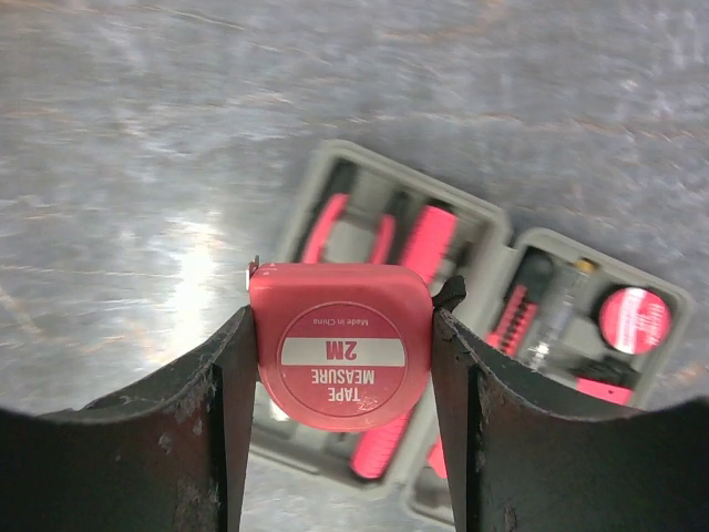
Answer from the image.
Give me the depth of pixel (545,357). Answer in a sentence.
The range from the camera to pixel (545,357) is 28.1 cm.
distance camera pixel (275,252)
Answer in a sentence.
Pixel (275,252) sits 27.7 cm from the camera.
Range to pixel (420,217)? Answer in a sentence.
The distance from the camera to pixel (420,217) is 26.1 cm.
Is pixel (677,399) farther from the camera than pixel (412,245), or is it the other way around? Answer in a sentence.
Of pixel (677,399) and pixel (412,245), the more remote from the camera is pixel (677,399).
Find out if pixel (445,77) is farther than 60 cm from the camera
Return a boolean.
False
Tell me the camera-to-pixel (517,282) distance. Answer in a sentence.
The estimated depth of pixel (517,282) from the camera is 26.5 cm.
